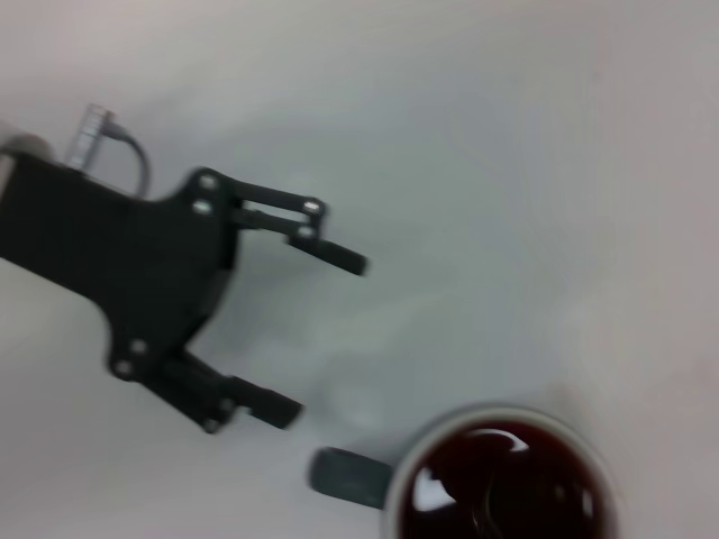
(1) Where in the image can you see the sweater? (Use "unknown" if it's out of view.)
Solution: unknown
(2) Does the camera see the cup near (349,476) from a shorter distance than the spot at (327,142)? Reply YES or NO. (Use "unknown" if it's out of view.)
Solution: YES.
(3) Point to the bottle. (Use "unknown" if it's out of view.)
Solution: unknown
